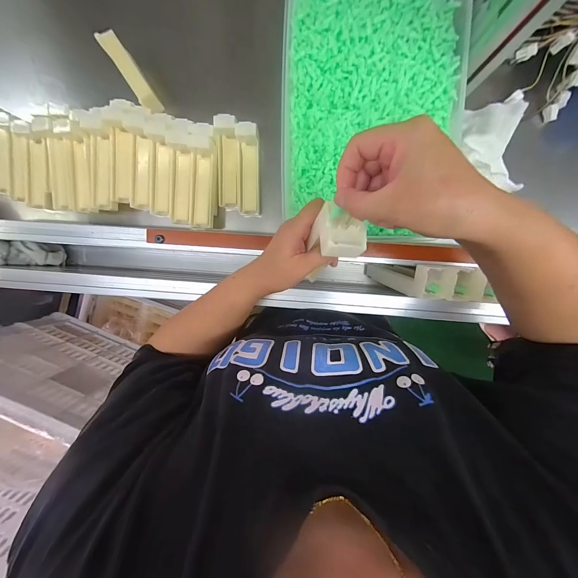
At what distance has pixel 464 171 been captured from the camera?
16.8 centimetres

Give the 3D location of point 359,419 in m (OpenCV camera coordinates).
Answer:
(0.059, 0.109, 0.223)

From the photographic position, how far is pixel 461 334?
3.705ft

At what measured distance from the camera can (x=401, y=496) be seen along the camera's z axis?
17.5 centimetres

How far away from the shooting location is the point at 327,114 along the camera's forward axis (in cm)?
41.4

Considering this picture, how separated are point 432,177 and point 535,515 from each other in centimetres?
20.0

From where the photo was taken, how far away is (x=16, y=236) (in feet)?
1.412

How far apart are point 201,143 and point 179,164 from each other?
0.059 metres

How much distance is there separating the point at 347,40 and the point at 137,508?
1.789ft

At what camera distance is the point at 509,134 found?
1.420 ft

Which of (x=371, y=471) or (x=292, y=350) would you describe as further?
(x=292, y=350)

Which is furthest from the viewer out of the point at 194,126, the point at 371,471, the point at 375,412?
the point at 194,126

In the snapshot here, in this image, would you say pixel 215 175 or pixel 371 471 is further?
pixel 215 175

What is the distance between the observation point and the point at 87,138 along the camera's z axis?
45.3 cm

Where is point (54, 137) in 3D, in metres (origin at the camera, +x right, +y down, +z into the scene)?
(-0.396, -0.257, 0.453)

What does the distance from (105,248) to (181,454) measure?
1.639ft

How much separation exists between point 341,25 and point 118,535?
566 mm

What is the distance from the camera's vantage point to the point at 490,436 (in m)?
0.186

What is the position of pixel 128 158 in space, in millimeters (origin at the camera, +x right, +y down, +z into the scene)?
(-274, -223, 457)

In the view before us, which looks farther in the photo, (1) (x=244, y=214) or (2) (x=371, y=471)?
(1) (x=244, y=214)

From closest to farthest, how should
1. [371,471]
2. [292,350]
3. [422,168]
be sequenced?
[422,168] → [371,471] → [292,350]

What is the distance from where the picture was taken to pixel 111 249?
549 millimetres

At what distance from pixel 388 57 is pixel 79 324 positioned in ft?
2.915
